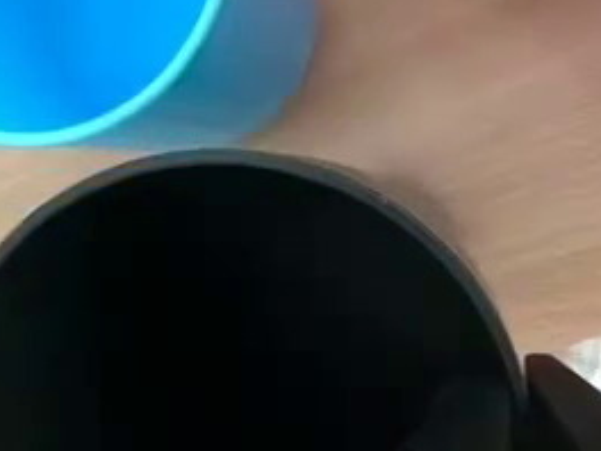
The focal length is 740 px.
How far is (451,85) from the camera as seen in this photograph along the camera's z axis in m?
0.229

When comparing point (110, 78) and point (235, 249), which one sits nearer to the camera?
point (235, 249)

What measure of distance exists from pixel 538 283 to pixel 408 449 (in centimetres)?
16.7

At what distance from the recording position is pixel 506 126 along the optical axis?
0.226 meters

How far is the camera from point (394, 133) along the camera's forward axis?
235 millimetres

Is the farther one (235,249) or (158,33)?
(158,33)

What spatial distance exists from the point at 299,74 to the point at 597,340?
13.3cm

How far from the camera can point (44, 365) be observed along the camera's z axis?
4.75 inches

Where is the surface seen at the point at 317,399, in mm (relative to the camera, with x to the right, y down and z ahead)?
(4, 35, 151)

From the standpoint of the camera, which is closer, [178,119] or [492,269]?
[178,119]

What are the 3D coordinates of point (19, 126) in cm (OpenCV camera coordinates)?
(-6.0, -2.2, 18.1)

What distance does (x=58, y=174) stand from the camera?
0.263 m

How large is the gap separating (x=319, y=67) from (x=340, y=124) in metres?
0.019

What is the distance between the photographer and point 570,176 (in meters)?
0.223

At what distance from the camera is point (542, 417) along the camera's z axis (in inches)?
3.33

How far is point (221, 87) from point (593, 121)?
0.116 meters

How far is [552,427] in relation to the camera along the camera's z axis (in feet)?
0.260
